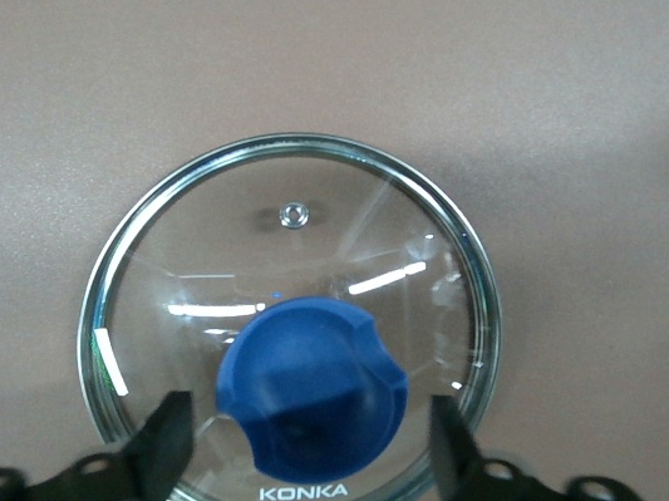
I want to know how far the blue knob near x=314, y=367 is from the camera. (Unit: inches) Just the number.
6.2
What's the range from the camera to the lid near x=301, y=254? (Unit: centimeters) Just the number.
20.4
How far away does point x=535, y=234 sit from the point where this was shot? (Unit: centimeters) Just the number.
22.0
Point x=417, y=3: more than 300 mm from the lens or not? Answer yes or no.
No
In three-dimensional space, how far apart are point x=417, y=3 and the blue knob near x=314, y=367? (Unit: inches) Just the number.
6.1
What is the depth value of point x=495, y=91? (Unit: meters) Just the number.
0.210
